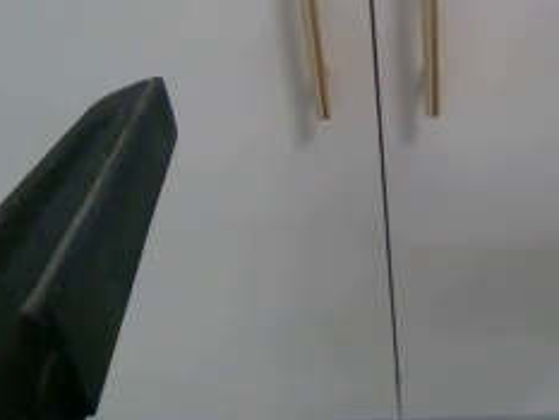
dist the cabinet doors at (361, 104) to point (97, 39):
7.6 inches
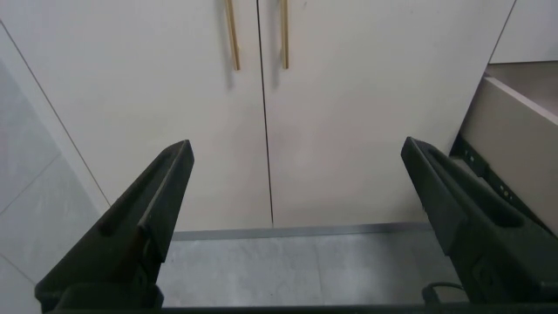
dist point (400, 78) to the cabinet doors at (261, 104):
10.1 inches
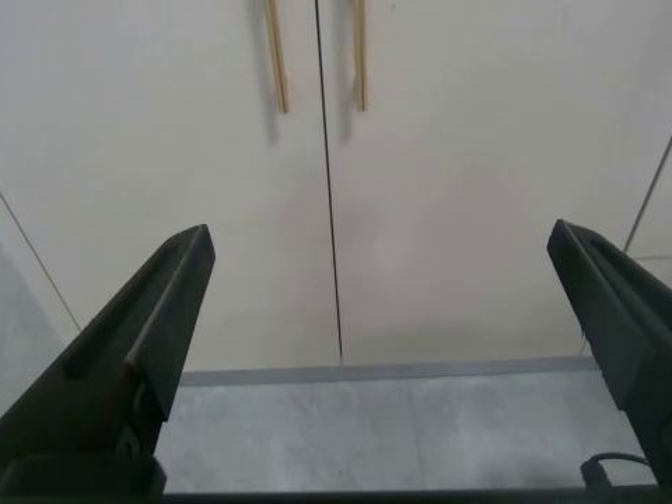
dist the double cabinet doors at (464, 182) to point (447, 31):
6.8 inches
